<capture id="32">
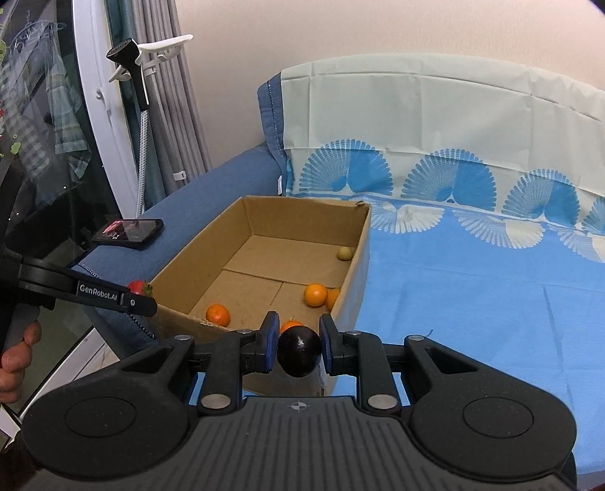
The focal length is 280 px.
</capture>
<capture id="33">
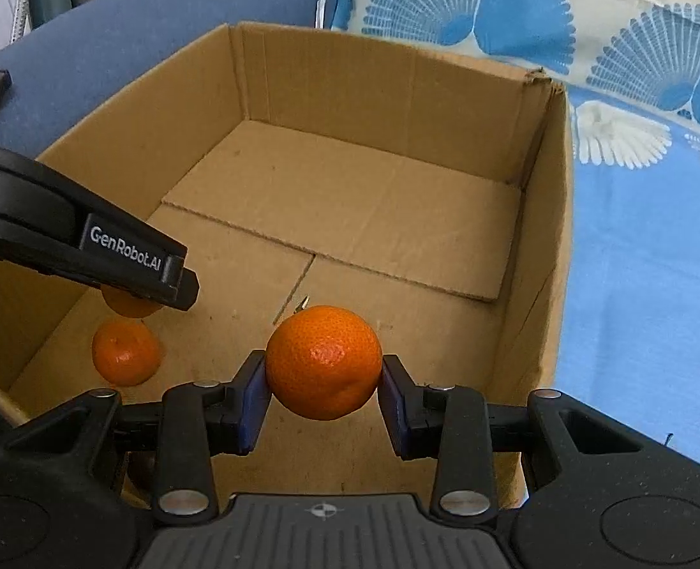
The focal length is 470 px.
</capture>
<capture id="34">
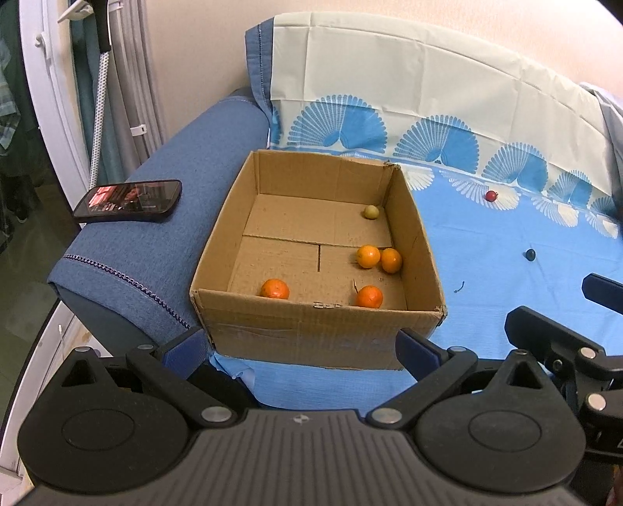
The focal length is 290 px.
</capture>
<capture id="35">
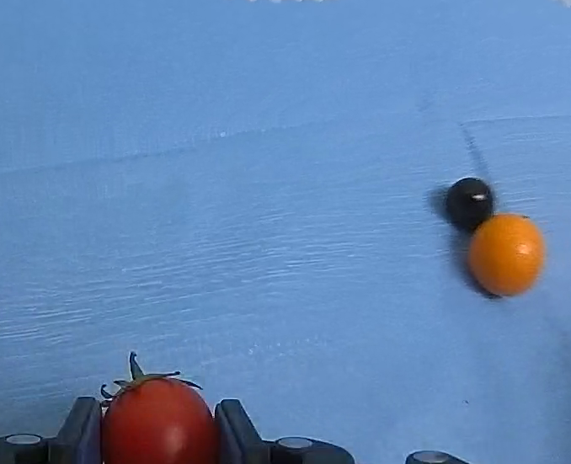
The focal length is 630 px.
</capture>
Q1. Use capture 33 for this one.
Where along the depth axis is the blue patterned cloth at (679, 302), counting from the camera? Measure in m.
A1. 0.327 m

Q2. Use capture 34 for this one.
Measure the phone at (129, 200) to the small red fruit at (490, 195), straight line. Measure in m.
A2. 0.820 m

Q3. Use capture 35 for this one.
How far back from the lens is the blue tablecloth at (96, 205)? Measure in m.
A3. 0.276 m

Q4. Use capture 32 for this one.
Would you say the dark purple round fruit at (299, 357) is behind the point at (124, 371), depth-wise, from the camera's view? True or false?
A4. true

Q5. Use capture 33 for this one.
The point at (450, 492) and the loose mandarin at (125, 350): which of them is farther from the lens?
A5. the loose mandarin at (125, 350)

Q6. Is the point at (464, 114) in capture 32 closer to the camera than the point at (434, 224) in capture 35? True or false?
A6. false

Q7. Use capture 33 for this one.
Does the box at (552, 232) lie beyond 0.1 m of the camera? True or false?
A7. true

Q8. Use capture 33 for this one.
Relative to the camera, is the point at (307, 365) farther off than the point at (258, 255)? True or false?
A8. false

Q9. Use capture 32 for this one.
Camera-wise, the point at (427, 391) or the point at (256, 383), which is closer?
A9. the point at (427, 391)

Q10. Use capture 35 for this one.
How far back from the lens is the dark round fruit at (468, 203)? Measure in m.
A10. 0.308 m

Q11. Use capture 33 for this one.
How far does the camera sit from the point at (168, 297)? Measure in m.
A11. 0.147 m

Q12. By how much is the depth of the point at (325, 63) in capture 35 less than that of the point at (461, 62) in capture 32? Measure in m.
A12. 0.162 m

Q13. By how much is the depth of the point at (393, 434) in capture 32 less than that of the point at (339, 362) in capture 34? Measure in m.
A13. 0.315 m

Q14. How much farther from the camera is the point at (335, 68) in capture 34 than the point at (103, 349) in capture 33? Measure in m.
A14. 0.394 m

